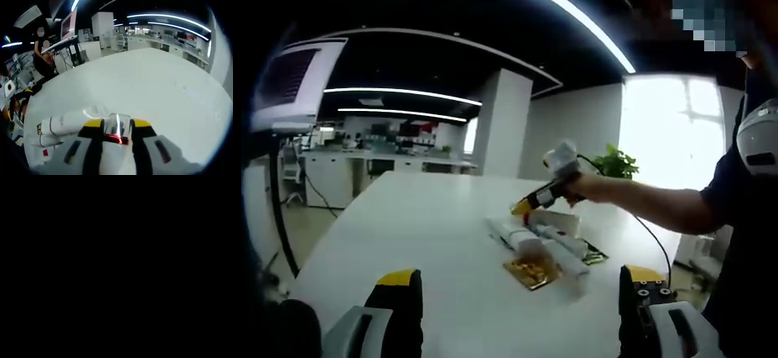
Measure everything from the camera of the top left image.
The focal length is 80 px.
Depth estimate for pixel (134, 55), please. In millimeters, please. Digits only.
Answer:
457
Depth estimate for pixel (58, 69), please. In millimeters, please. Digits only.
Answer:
1349
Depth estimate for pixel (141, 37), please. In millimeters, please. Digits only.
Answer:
1994
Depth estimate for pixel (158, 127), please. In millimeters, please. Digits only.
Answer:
123
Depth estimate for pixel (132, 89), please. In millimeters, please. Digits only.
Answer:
216
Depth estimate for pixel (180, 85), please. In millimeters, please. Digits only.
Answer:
208
